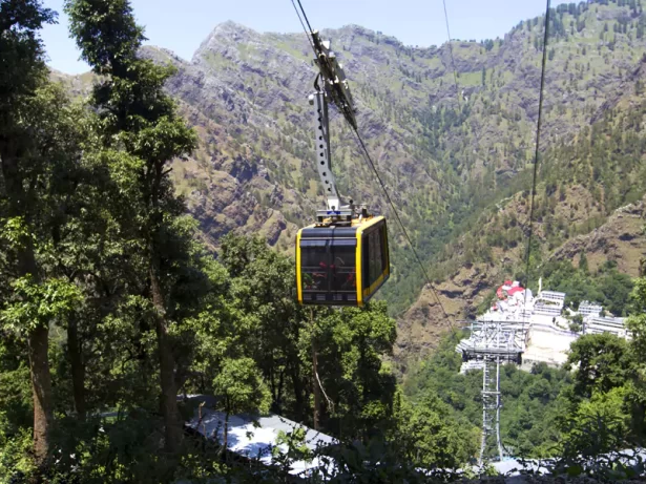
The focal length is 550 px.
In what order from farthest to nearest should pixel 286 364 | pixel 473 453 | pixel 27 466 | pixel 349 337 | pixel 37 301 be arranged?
pixel 473 453 > pixel 286 364 > pixel 349 337 > pixel 37 301 > pixel 27 466

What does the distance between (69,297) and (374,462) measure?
7.38 meters

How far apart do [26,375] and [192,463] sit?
14.8m

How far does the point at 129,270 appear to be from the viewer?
13378 millimetres

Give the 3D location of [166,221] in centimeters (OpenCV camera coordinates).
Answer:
(-360, -48, 1256)

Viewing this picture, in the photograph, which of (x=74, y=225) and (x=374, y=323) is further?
(x=374, y=323)

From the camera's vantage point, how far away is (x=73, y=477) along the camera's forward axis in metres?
5.22

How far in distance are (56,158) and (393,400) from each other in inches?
855

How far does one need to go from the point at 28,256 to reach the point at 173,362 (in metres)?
4.91

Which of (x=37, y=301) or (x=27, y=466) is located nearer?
(x=27, y=466)

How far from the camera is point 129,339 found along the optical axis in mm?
13903

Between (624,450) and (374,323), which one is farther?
(374,323)

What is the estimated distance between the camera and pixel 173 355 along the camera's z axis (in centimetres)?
1423

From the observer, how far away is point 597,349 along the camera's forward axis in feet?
106

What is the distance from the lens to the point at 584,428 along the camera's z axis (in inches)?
193

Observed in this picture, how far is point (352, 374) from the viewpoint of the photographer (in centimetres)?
2402

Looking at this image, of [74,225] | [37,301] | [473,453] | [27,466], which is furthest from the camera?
[473,453]

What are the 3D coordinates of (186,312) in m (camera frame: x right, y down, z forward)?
(-3.41, 1.76, 13.65)

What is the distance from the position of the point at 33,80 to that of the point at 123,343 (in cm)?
684

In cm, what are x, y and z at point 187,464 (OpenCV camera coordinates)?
(-119, 196, 481)

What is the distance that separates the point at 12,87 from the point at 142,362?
310 inches

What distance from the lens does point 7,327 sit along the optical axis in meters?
9.99

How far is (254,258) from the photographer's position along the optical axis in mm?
26426
